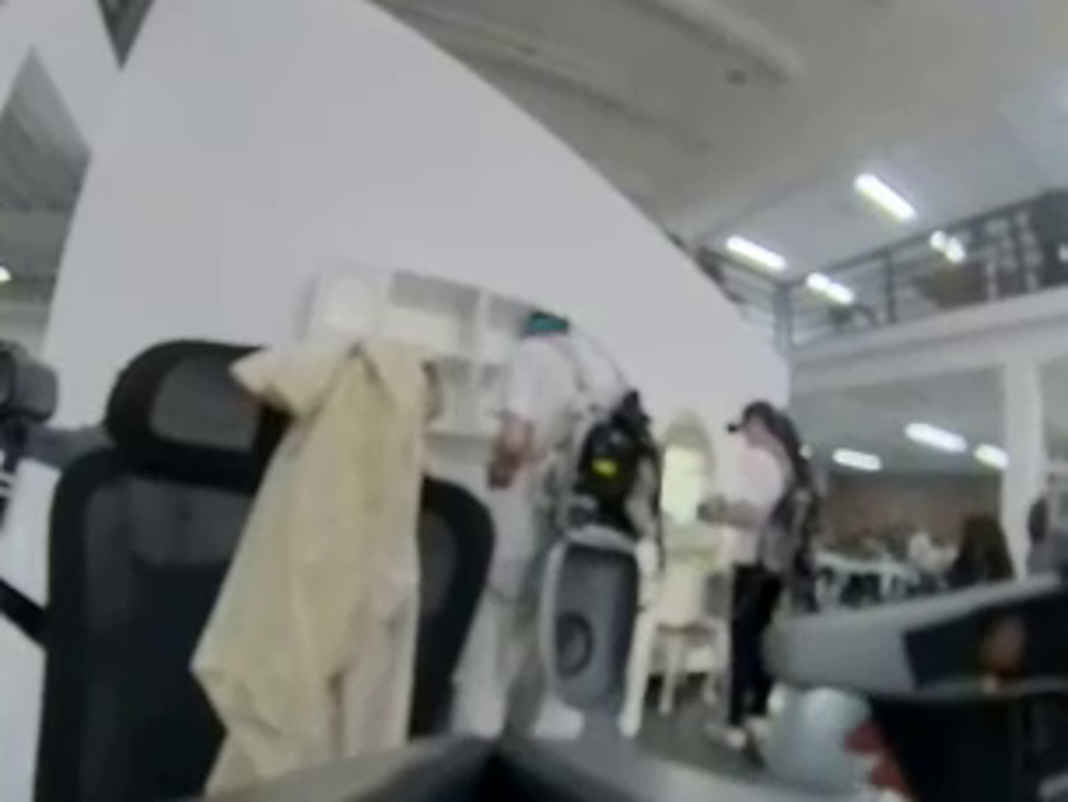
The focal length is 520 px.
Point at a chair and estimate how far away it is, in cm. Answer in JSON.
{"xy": [117, 614], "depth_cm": 52.5}
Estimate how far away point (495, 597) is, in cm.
145.9
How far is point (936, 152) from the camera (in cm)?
411.5
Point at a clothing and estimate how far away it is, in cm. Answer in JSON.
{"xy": [327, 576], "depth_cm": 42.0}
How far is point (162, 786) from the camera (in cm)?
49.1
